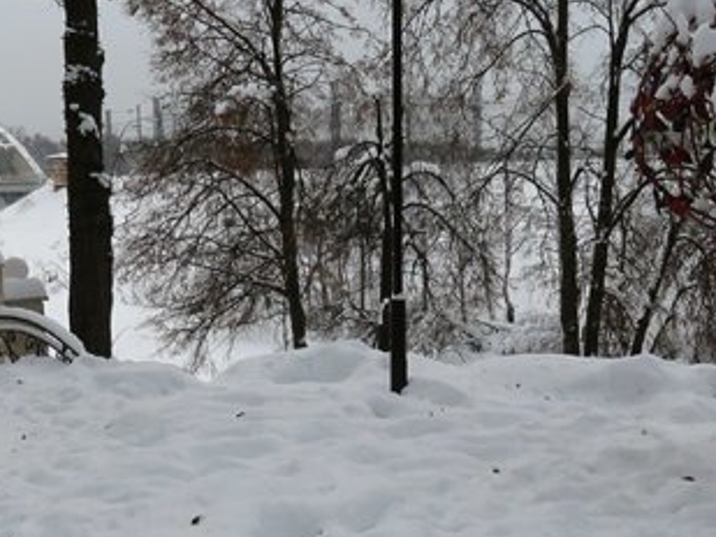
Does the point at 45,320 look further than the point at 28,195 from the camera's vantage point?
No

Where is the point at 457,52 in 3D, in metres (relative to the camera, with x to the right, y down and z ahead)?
(1.58, -3.43, 14.74)

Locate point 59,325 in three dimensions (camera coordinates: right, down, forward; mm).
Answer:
(-2571, 475, 8248)

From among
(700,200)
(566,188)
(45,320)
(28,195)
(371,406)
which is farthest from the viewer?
(28,195)

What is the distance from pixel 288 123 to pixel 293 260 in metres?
2.33

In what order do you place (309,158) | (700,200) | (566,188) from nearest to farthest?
(700,200) → (566,188) → (309,158)

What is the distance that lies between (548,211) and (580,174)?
91 centimetres

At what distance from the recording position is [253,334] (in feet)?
70.3

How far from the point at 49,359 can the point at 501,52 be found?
911 centimetres

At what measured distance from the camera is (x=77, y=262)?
30.6 ft

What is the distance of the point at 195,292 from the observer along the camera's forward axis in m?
16.8

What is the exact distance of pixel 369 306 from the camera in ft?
57.7

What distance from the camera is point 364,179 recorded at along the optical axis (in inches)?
642

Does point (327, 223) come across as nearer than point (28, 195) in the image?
Yes

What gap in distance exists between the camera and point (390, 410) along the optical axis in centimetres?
634

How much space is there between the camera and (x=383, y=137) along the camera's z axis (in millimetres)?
15791

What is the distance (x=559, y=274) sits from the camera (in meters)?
15.7

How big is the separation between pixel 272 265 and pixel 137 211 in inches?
111

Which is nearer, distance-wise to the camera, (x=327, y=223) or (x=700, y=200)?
(x=700, y=200)

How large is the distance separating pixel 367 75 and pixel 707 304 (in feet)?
22.0

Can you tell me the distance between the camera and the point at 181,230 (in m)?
16.8

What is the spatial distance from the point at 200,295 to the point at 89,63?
7892 millimetres

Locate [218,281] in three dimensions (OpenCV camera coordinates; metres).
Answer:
(-2.40, 0.20, 16.43)
